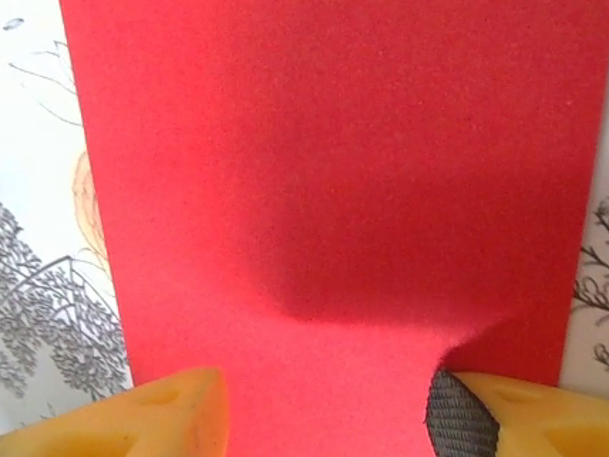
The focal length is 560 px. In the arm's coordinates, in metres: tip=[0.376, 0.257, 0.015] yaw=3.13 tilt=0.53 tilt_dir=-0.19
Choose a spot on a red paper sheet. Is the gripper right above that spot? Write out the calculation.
Red paper sheet: pixel (342, 98)
Going straight down, the gripper lands at: (356, 372)
Error right in the picture ≈ -0.002 m
Error up in the picture ≈ 0.049 m
Picture right, in the arm's axes = (cos(yaw), sin(yaw)) = (cos(3.13), sin(3.13)) = (-1.000, 0.012)
Picture up, in the arm's axes = (-sin(yaw), cos(yaw)) = (-0.012, -1.000)
Move = error right * picture right + error up * picture up = -0.002 * (-1.000, 0.012) + 0.049 * (-0.012, -1.000) = (0.001, -0.049) m
New position = tip + move = (0.376, 0.257) + (0.001, -0.049) = (0.377, 0.208) m
Length of the move = sqrt(0.001^2 + (-0.049)^2) = 0.049 m
Lined up (within 0.02 m)? 0.049 >= 0.02, so no
